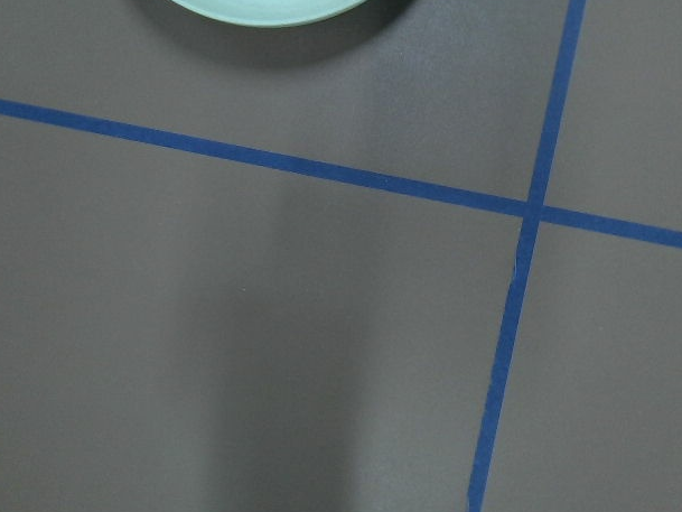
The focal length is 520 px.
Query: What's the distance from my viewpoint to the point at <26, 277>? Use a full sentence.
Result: The distance from the camera to the point at <26, 277> is 0.351 metres.
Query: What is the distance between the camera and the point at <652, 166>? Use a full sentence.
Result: From the viewpoint of this photo, the point at <652, 166> is 0.304 metres away.
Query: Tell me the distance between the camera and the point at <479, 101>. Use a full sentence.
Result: From the lens, the point at <479, 101> is about 0.315 metres away.
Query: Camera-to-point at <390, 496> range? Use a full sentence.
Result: The camera is separated from the point at <390, 496> by 0.325 metres.
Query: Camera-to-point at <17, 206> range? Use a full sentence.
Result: The distance between the camera and the point at <17, 206> comes out to 0.351 metres.
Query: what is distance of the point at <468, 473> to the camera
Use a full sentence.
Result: The distance between the lens and the point at <468, 473> is 0.319 metres.
